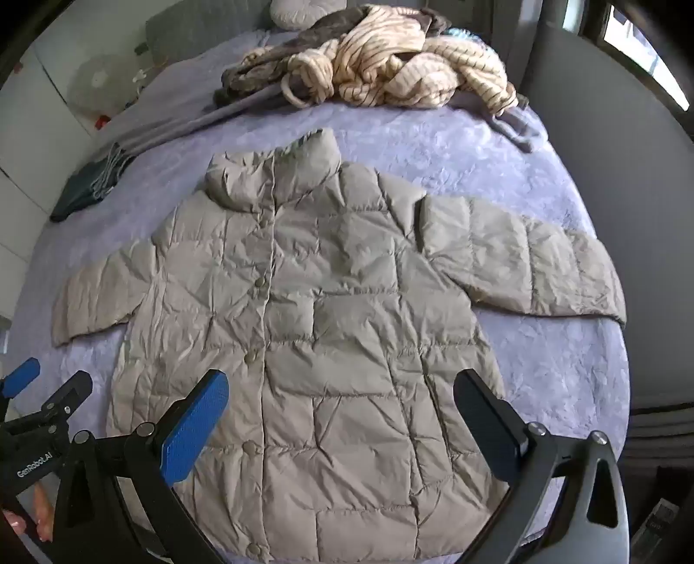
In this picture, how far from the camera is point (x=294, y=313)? 31.2 centimeters.
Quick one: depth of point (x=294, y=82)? 46.6 centimeters.
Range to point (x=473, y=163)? 40.2 centimeters.
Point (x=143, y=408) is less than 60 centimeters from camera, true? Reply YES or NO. YES.
